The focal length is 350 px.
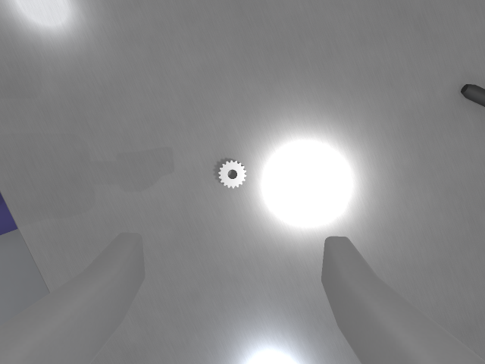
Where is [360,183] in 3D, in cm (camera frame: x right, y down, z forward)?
(12.4, 0.1, 36.8)

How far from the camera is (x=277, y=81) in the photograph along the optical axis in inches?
13.98

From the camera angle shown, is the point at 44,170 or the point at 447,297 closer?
the point at 44,170

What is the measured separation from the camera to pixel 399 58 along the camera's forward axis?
14.12 inches

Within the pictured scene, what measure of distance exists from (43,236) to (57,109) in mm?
129

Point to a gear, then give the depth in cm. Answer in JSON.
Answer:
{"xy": [232, 180], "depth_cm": 34.3}

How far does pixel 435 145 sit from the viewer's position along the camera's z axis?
1.207 ft

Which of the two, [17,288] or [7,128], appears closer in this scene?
[7,128]

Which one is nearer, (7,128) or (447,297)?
(7,128)

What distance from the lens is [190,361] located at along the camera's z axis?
376 millimetres

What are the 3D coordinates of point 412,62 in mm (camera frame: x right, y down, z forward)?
(174, -123, 360)

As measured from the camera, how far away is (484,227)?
0.378 metres

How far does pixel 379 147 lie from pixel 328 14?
5.71 inches

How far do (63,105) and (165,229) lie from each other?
16.0 centimetres

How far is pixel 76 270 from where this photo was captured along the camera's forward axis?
36.2cm

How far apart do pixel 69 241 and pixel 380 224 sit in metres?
0.326

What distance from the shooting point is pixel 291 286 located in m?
0.374

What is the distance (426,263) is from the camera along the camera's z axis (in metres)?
0.378
